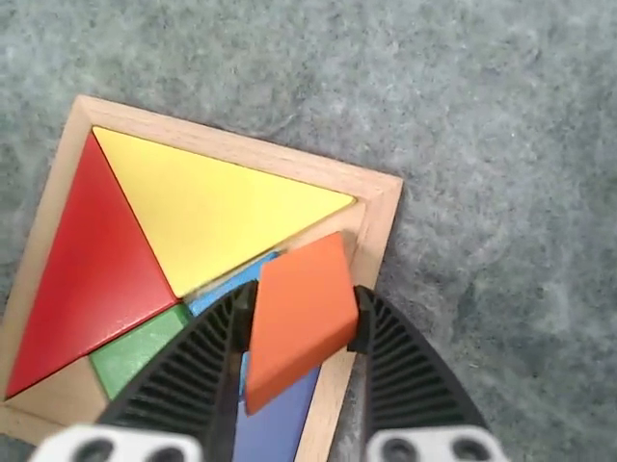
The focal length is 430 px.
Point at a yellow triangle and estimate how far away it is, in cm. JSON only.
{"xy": [207, 203], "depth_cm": 14.9}
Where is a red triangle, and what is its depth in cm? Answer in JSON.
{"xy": [87, 270], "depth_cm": 15.2}
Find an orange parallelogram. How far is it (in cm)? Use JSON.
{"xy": [300, 314], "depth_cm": 11.1}
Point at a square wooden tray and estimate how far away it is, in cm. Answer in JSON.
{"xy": [378, 192], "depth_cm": 14.5}
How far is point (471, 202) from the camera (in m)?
0.150
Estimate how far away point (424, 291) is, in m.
0.149
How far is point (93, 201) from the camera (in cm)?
15.4
